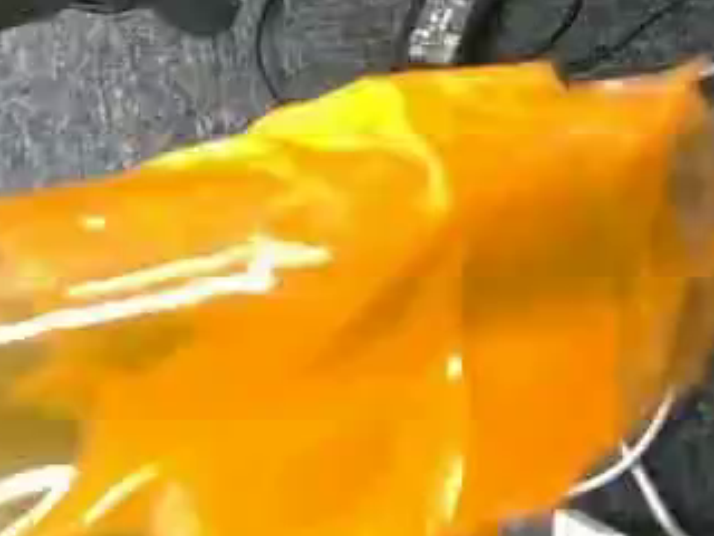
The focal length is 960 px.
Depth of the spot at (3, 135) from the viewer? Tell me briefly. -> 0.66 m.
Depth of the spot at (599, 48) from the viewer? Tell me briefly. -> 0.62 m.
Depth of the spot at (172, 59) from the viewer? Tell me briefly. -> 0.65 m.
Depth of the spot at (581, 50) from the viewer? Tell me briefly. -> 0.62 m.
Depth of the spot at (150, 63) from the viewer? Tell me briefly. -> 0.65 m.
Depth of the spot at (219, 74) from the viewer? Tell me briefly. -> 0.64 m.
camera to the spot at (712, 472) distance pls
Answer in a sentence. -> I'd estimate 0.58 m.
